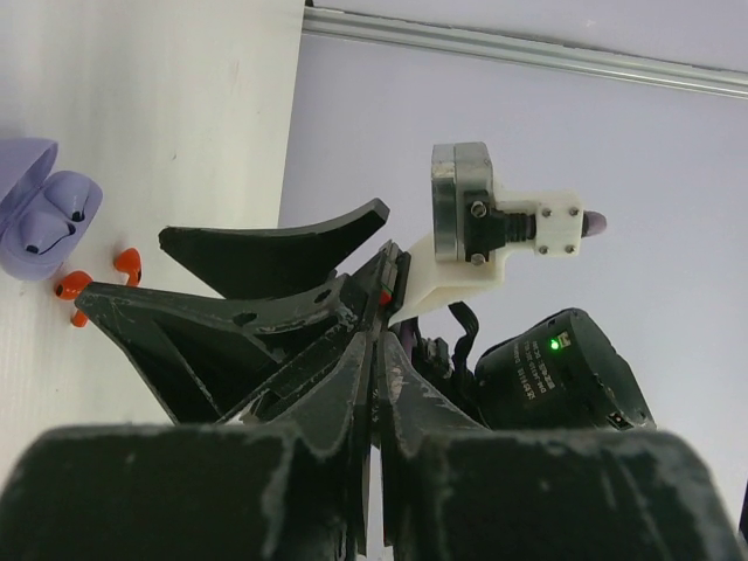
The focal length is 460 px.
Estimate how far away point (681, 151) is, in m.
0.779
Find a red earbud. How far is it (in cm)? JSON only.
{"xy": [129, 262], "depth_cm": 26.6}
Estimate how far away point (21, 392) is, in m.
0.202
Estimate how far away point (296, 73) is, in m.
0.711
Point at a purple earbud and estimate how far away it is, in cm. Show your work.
Position in the image: (42, 228)
Opposite edges: (22, 241), (59, 217)
Apparent span = sqrt((59 - 22)**2 + (241 - 217)**2) = 44 px
Real span ~ 1.6 cm
Depth = focal length * real span / apparent span = 460 * 1.6 / 44 = 16.7 cm
